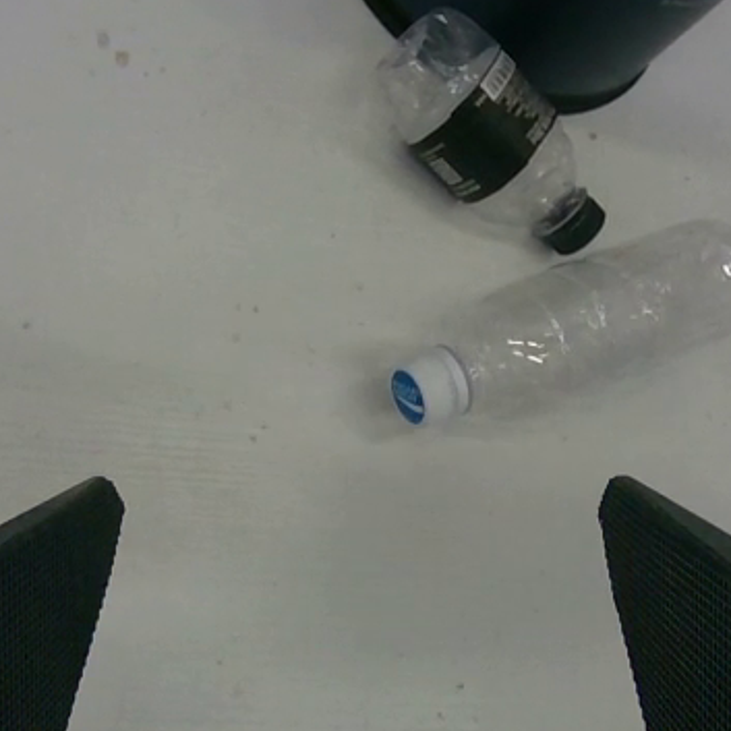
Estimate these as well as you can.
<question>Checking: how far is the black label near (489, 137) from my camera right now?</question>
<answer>About 36.6cm from the camera.</answer>
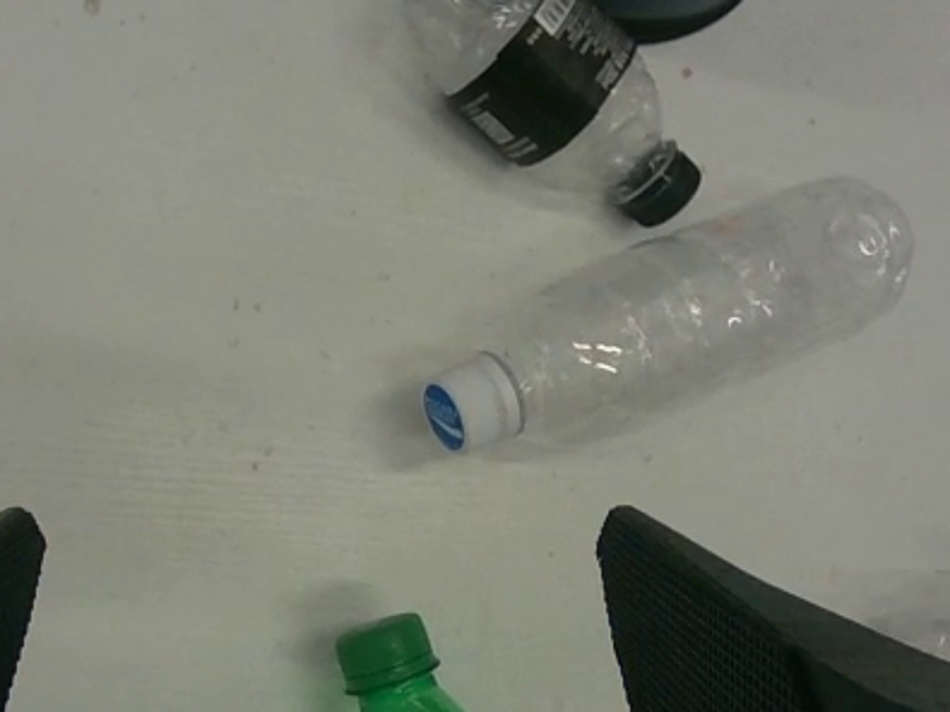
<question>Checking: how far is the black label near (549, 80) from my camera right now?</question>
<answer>About 33.3cm from the camera.</answer>
